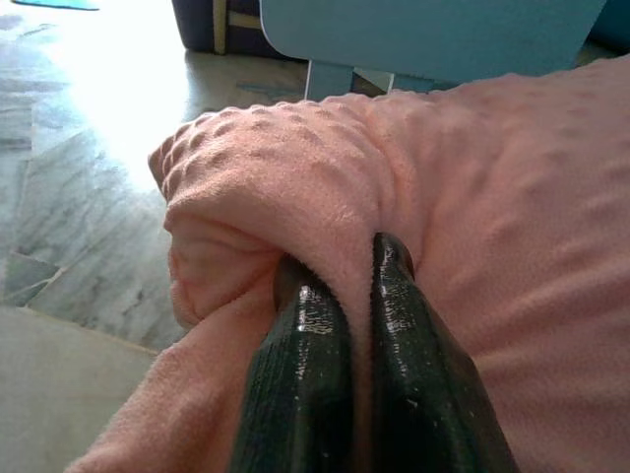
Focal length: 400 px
depth at point [534, 120]: 169 mm
point [31, 255] to point [421, 257] straight line: 871 mm
farther of point [67, 307] and point [421, 257]: point [67, 307]
depth to point [31, 255]: 762 mm
point [615, 350] depth: 83 mm
farthest of point [545, 46] and point [223, 230]: point [545, 46]
